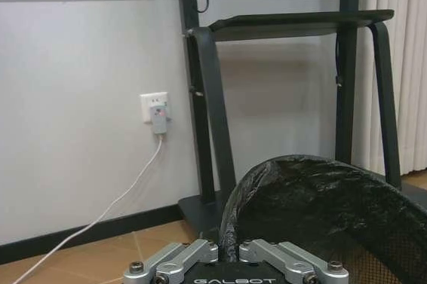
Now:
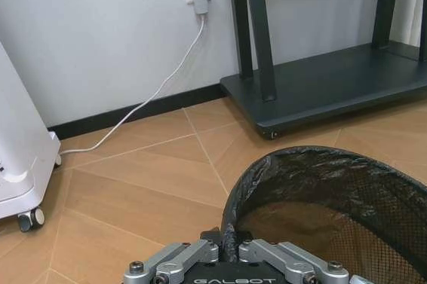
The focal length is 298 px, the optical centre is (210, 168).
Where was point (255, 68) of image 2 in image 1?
[217, 189]
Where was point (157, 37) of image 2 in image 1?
[108, 155]
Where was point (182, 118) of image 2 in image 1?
[130, 247]
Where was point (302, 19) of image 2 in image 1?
[265, 141]
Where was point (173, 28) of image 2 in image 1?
[128, 146]
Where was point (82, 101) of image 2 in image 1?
[5, 224]
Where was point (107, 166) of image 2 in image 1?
out of view
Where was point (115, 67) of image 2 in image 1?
[53, 185]
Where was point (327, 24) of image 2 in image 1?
[289, 147]
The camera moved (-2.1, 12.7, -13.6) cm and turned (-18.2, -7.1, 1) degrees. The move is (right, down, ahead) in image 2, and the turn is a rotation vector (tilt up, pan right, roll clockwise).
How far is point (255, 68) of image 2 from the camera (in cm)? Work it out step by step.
Match in image 1: (217, 189)
Lens distortion: small
Corrected for the turn = (217, 189) rotated by (18.2, 7.1, -1) degrees = (255, 92)
Shift in y = 92 − 68 = 24 px
Pixels from centre = 92 − 168 = -76 px
Depth = (focal length × move down − pixels from centre × move ahead) / shift = (298 × 12.7 − (-76) × (-13.6)) / 24 = (3784.6 − 1033.6) / 24 = 2751 / 24 = 114.6 cm
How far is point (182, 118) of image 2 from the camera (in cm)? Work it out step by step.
Match in image 1: (130, 247)
Lens distortion: small
Corrected for the turn = (130, 247) rotated by (18.2, 7.1, -1) degrees = (171, 151)
Shift in y = 151 − 118 = 33 px
Pixels from centre = 151 − 168 = -17 px
Depth = (focal length × move down − pixels from centre × move ahead) / shift = (298 × 12.7 − (-17) × (-13.6)) / 33 = (3784.6 − 231.2) / 33 = 3553.4 / 33 = 107.7 cm
